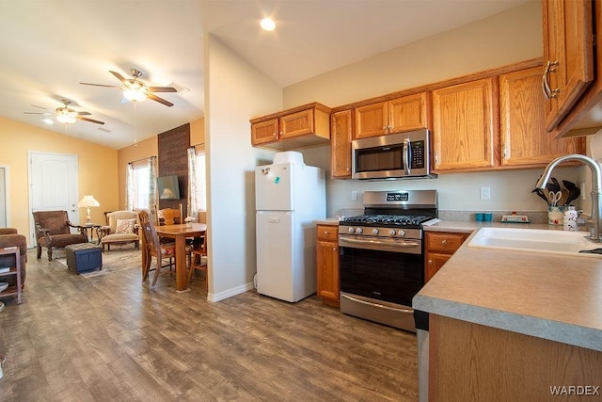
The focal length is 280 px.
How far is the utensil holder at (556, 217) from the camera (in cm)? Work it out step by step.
Endpoints: (556, 206), (556, 225)
Physical span ≈ 14.8 cm
Apparent span = 225 − 206 = 19 px
Distance from the camera = focal length × physical span ÷ apparent span = 280 × 14.8 ÷ 19 = 218.1 cm
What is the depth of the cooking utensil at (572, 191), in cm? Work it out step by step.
Endpoints: (568, 180), (568, 206)
Physical span ≈ 19.6 cm
Apparent span = 206 − 180 = 26 px
Distance from the camera = focal length × physical span ÷ apparent span = 280 × 19.6 ÷ 26 = 211.1 cm
